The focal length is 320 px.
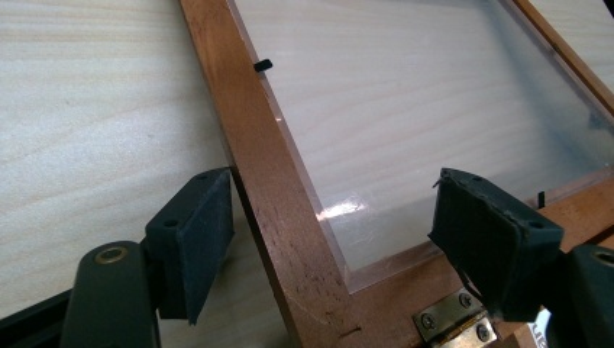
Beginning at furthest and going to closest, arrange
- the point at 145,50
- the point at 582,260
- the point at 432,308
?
1. the point at 145,50
2. the point at 432,308
3. the point at 582,260

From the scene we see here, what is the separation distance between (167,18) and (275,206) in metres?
0.11

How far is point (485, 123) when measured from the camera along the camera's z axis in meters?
0.21

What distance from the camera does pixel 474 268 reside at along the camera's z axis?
0.08m

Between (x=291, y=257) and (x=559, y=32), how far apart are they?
36.8 cm

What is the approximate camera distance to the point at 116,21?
0.416 ft

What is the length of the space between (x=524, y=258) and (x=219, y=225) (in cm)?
7.0

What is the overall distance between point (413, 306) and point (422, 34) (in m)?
0.18

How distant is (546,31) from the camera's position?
221mm

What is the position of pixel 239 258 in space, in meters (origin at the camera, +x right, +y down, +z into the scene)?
(-0.025, 0.031, 0.117)

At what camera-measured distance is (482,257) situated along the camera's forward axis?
0.07m

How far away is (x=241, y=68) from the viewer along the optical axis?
0.11 metres

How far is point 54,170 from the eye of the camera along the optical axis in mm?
102

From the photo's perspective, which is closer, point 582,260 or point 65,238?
point 582,260

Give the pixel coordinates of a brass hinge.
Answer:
(455, 321)

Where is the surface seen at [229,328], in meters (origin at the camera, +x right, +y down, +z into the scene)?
(-0.027, 0.053, 0.108)

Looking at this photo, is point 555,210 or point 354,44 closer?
point 555,210

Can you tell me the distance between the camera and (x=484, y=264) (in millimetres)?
72
